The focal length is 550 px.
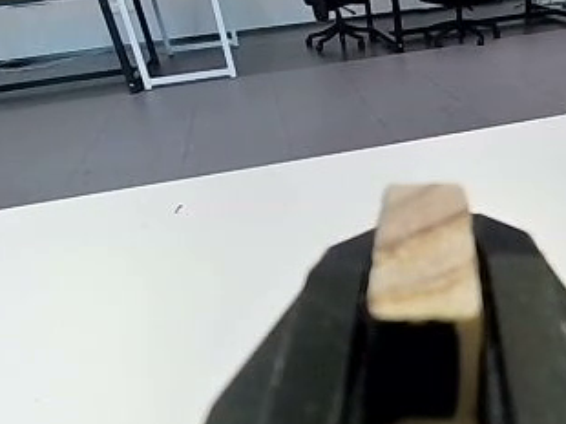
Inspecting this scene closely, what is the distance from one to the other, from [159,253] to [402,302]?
399mm

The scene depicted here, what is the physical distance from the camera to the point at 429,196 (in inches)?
3.45

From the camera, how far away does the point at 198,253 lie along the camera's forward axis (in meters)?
0.440

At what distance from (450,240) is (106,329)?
337mm

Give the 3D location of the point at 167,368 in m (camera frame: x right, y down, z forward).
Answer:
(-0.063, 0.088, 0.331)

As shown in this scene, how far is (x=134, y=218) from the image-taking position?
0.514m

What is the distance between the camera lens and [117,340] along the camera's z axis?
36.3cm

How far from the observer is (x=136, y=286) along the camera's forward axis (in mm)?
417

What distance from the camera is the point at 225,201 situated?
51.0 cm

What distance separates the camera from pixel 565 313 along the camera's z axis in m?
0.063

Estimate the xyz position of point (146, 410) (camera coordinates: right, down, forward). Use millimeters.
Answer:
(-67, 101, 303)

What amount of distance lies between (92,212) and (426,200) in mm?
485

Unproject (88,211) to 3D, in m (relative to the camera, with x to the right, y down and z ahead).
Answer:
(-0.167, -0.001, 0.540)

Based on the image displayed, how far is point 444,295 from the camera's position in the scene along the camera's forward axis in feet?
0.216

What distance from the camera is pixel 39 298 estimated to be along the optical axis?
427 mm

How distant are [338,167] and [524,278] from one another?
1.549 ft
